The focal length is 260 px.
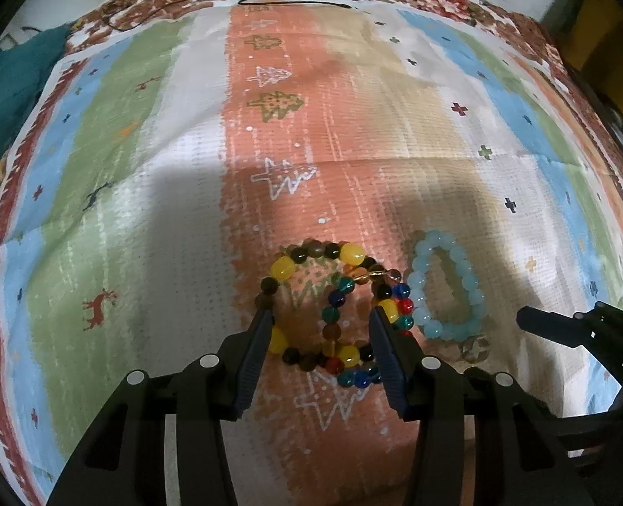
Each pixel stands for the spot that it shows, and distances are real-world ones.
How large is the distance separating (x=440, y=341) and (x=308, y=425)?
0.09 m

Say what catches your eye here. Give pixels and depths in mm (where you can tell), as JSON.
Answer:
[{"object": "light blue bead bracelet", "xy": [422, 305]}, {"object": "striped cloth", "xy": [147, 183], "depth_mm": 145}]

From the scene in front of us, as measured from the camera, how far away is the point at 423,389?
0.07 m

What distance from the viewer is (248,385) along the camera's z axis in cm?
7.8

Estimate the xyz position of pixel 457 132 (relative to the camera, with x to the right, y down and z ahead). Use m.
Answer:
(0.138, -0.114, 0.197)

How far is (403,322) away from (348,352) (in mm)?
36

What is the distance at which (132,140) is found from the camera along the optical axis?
0.16 m

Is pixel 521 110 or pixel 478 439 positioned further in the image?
pixel 521 110

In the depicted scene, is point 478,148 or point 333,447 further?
point 478,148

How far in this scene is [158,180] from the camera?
149 millimetres

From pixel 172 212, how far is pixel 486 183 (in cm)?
24.7

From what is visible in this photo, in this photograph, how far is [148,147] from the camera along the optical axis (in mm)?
160

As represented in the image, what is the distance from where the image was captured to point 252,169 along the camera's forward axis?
164mm

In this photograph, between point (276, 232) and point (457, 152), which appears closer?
point (276, 232)

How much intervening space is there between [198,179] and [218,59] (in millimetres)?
167

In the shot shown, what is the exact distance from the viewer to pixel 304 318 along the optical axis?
0.449 ft

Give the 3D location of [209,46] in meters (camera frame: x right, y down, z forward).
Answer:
(-0.124, -0.246, 0.217)

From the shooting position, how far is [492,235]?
0.17 meters
